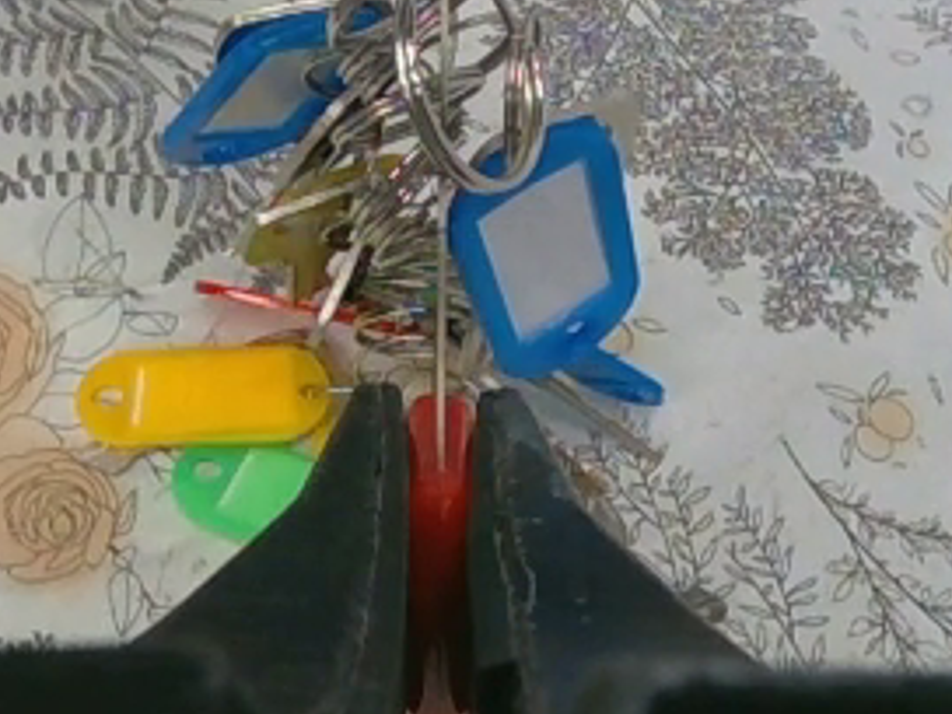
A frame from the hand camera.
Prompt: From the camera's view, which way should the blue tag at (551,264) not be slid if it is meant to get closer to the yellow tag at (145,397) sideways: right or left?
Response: right

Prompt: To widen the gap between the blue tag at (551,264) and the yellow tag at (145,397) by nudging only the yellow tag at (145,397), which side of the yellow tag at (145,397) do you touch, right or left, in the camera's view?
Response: right

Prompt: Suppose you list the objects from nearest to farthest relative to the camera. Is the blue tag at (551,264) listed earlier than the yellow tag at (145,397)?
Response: yes

